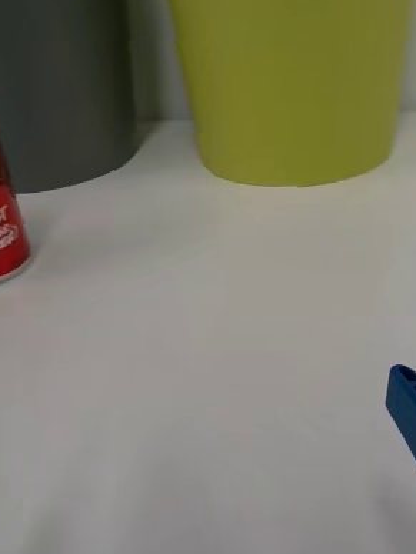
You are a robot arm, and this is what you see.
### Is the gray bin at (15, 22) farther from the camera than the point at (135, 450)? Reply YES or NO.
YES

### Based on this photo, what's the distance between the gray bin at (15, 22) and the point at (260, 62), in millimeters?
Around 175 mm, point to point.

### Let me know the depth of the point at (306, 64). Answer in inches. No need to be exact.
That's 14 in.

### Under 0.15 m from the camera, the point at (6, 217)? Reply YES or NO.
NO

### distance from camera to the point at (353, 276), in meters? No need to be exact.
I'd estimate 0.31 m.

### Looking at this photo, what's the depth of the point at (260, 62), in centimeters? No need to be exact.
It's about 36 cm away.

